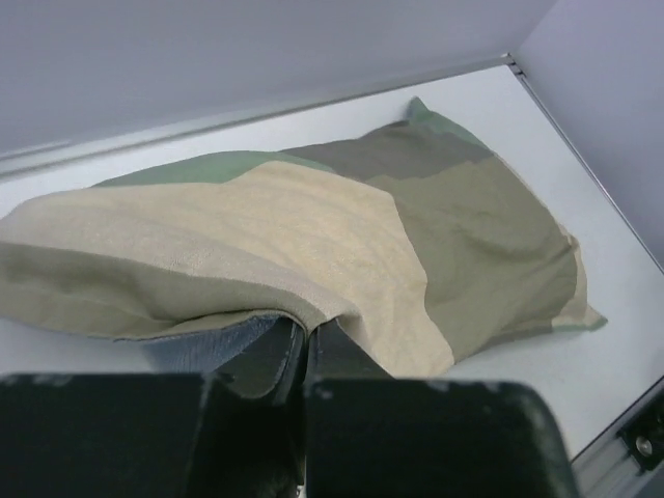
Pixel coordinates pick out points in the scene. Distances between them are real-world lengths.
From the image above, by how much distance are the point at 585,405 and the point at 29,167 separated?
0.916 m

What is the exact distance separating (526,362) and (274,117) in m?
0.586

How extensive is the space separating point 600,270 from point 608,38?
1.544 ft

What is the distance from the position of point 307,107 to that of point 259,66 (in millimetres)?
135

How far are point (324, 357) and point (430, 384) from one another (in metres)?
0.055

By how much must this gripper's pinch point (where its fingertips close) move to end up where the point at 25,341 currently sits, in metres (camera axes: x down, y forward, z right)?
(0.090, 0.333, -0.368)

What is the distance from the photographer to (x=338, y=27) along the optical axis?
0.625 m

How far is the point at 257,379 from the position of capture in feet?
0.238

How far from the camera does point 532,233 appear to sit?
67.0cm

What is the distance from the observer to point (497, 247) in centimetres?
65.0

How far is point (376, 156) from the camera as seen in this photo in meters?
0.695

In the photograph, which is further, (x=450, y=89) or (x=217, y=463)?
(x=450, y=89)

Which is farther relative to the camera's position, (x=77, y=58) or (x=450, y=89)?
(x=450, y=89)

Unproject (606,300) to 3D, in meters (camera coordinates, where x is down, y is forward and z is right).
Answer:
(0.088, 0.753, 0.506)

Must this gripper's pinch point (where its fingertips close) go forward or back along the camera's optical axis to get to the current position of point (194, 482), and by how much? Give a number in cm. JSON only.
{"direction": "back", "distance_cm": 11.7}

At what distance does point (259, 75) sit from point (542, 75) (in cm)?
70.2

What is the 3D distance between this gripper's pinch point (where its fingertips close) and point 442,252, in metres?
0.509

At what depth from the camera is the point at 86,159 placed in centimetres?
58.9

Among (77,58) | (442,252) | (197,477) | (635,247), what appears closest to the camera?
(197,477)

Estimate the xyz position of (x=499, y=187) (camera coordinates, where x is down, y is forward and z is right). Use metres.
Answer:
(-0.113, 0.700, 0.284)

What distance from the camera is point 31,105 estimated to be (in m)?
0.501

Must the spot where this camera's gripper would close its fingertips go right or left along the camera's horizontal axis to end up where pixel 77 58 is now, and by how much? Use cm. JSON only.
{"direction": "left", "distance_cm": 30.0}

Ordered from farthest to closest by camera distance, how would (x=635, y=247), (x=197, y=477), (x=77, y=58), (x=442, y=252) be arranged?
(x=635, y=247) > (x=442, y=252) > (x=77, y=58) > (x=197, y=477)

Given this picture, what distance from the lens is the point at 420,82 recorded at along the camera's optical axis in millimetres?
843

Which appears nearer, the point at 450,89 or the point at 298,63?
the point at 298,63

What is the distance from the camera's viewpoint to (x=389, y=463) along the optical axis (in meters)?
0.029

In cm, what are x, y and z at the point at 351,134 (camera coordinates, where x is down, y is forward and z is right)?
(-21.5, 73.9, 3.1)
